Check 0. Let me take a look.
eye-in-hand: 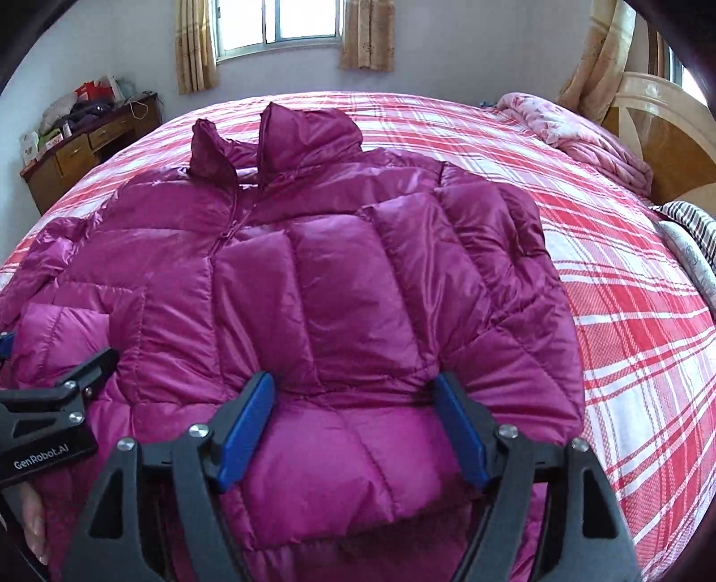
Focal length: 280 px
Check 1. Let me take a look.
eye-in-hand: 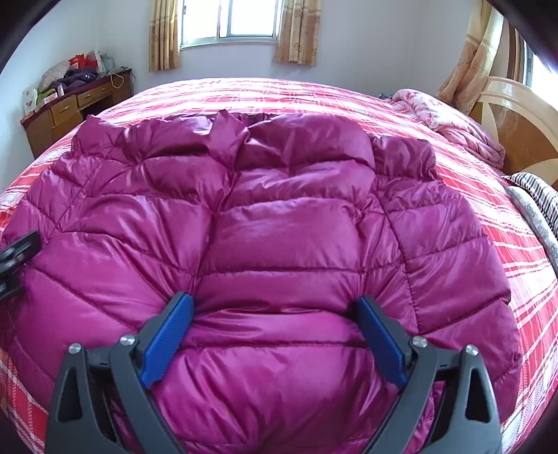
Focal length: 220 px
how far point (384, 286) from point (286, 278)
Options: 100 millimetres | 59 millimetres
59 millimetres
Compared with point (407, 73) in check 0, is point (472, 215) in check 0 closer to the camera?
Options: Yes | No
Yes
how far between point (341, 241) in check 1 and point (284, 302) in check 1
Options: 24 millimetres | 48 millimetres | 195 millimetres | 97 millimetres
48 millimetres
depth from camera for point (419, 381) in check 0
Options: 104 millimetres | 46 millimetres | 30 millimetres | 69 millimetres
104 millimetres
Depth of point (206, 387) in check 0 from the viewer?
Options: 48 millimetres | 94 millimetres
94 millimetres
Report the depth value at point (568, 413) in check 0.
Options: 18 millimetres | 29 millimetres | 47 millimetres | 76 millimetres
76 millimetres
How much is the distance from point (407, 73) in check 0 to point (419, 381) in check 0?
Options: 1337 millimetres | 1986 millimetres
1986 millimetres
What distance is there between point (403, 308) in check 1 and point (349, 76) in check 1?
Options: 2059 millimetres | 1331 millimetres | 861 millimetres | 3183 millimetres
2059 millimetres
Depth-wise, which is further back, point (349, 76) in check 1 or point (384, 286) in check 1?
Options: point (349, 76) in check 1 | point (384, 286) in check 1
point (349, 76) in check 1
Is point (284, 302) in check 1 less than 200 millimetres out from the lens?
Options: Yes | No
Yes
